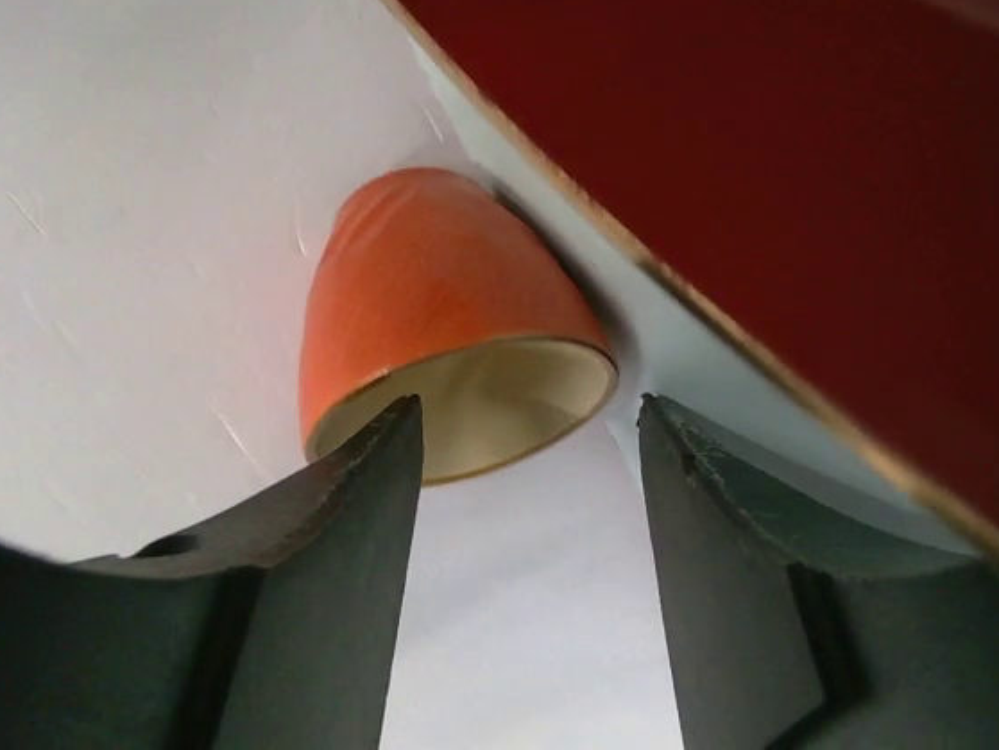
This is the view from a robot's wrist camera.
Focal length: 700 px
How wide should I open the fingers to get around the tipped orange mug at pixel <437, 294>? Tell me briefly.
6.6 cm wide.
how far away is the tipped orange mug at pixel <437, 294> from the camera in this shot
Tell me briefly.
Approximately 12.9 cm.
